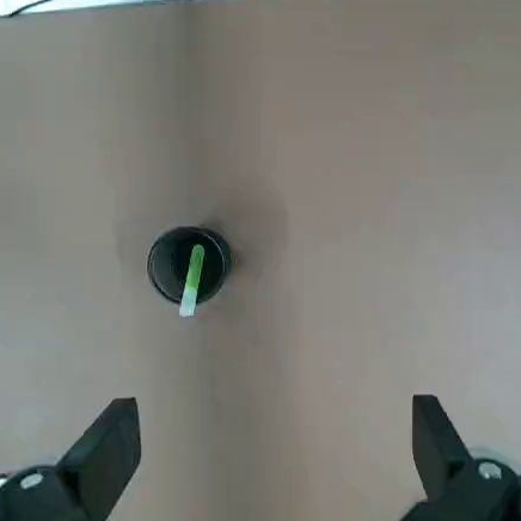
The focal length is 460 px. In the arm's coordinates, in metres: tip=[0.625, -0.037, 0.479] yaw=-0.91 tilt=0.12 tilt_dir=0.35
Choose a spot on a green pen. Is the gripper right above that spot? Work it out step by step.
Green pen: at (188, 306)
Spot straight below the gripper: (287, 276)
Offset right in the image ≈ -0.111 m
Offset up in the image ≈ -0.022 m
Image right, in the arm's axes = (cos(yaw), sin(yaw)) = (cos(-0.91), sin(-0.91)) = (0.614, -0.790)
Image up, in the arm's axes = (-sin(yaw), cos(yaw)) = (0.790, 0.614)
Move = offset right × image right + offset up × image up = -0.111 × (0.614, -0.790) + (-0.022) × (0.790, 0.614) = (-0.086, 0.074) m
New position = tip + move = (0.625, -0.037) + (-0.086, 0.074) = (0.539, 0.037) m
Distance to move = √((-0.086)² + 0.074²) = 0.113 m
Lined up (within 0.02 m)? 0.113 ≥ 0.02, so no
